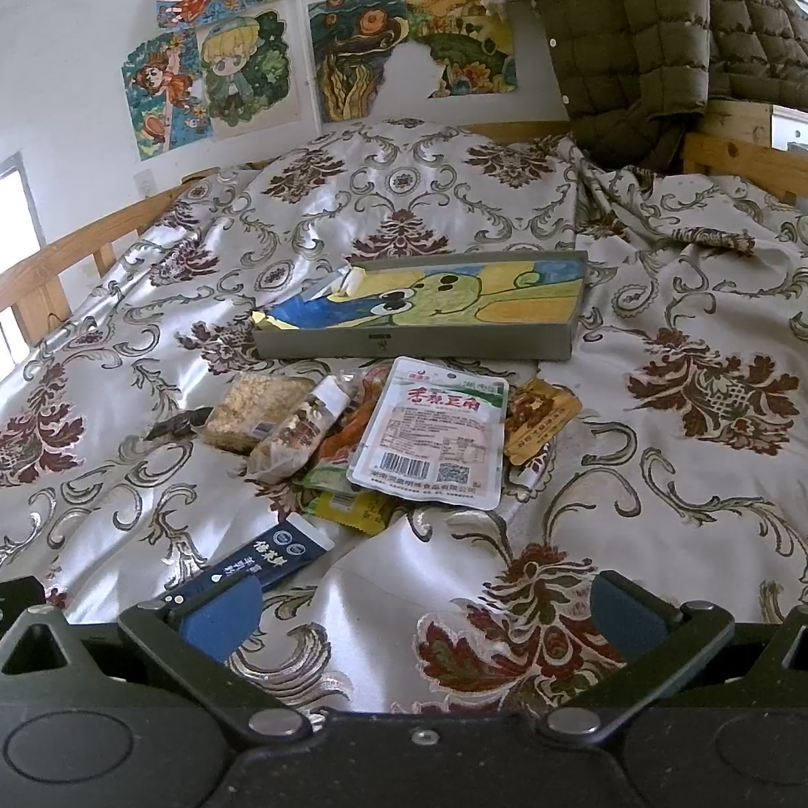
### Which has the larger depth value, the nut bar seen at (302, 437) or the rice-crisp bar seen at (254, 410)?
the rice-crisp bar

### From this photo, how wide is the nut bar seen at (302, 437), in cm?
3.2 centimeters

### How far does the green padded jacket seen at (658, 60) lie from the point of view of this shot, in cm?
60.7 centimeters

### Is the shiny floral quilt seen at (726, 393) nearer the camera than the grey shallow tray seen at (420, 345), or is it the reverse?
the shiny floral quilt

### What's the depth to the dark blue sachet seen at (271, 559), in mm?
306 millimeters

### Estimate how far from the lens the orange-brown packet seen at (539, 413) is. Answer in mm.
361 millimeters

